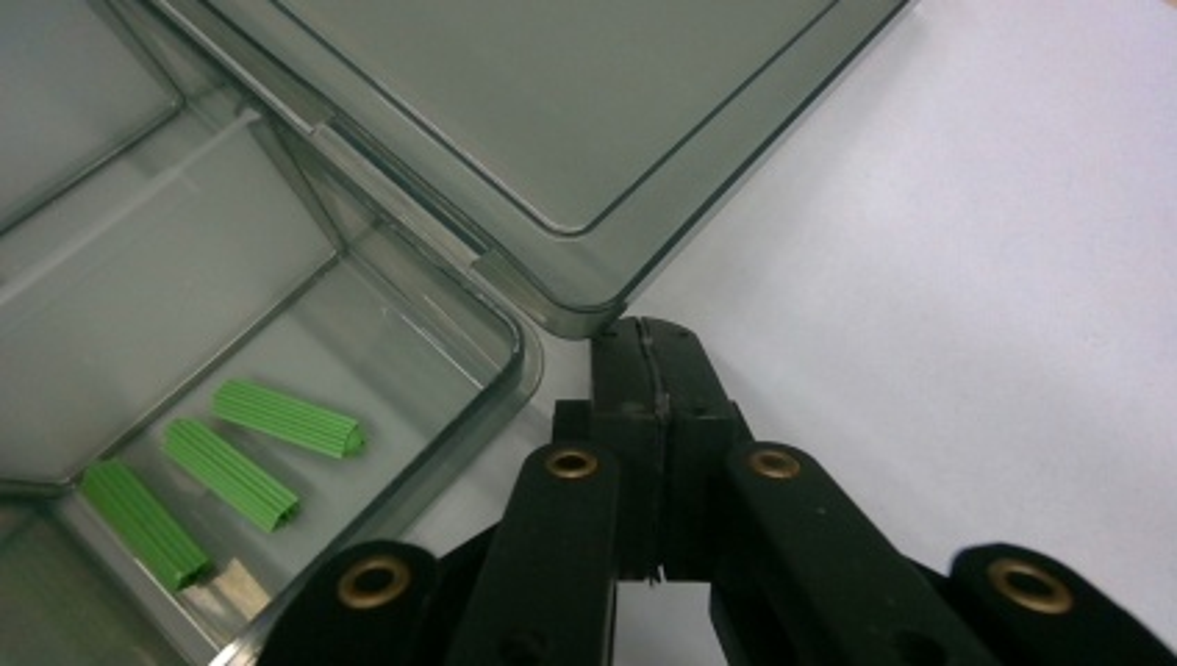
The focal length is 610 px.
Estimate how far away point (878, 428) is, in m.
0.12
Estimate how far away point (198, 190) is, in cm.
7.9
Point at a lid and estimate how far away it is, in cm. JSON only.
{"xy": [564, 117], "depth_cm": 12.9}
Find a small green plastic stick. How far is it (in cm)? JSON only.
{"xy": [198, 450], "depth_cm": 9.8}
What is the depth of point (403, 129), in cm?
12.3
